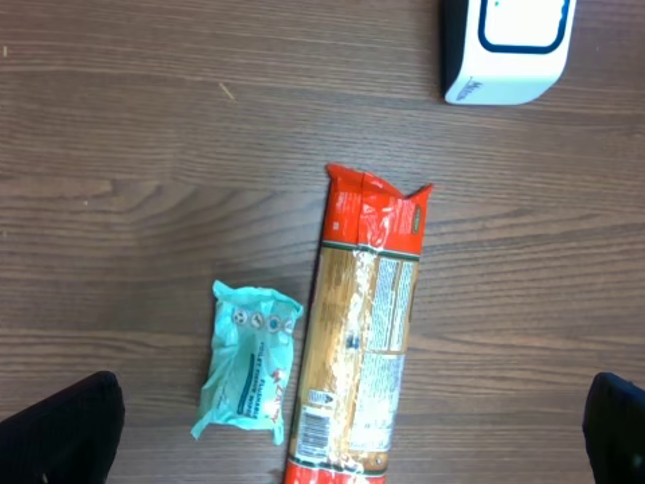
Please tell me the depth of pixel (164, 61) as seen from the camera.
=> 372 mm
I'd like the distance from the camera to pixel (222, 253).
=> 376 mm
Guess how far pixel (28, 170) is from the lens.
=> 362 mm
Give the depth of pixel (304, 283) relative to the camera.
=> 382 mm
